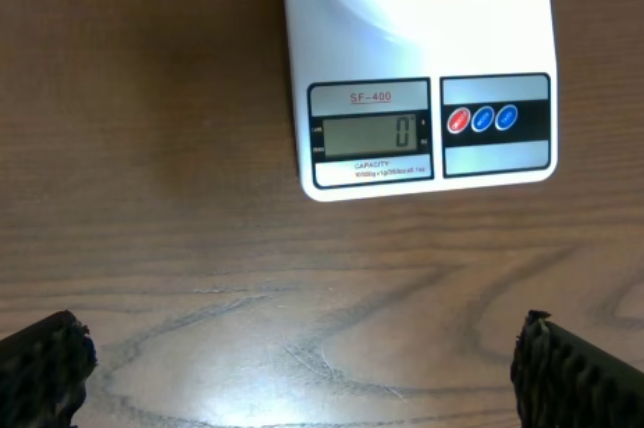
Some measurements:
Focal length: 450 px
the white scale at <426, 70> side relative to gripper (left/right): right
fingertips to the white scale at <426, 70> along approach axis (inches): 6.9
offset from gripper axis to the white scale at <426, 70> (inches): right: 2.5, up: 0.9
